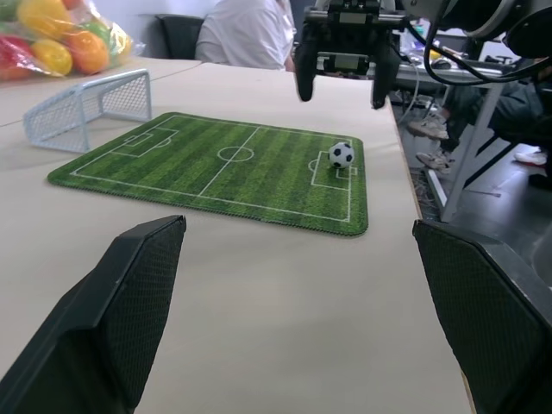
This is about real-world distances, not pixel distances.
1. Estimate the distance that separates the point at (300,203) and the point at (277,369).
13.6 centimeters
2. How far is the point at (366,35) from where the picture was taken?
28.6 centimeters
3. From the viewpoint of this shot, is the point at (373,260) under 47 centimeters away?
yes
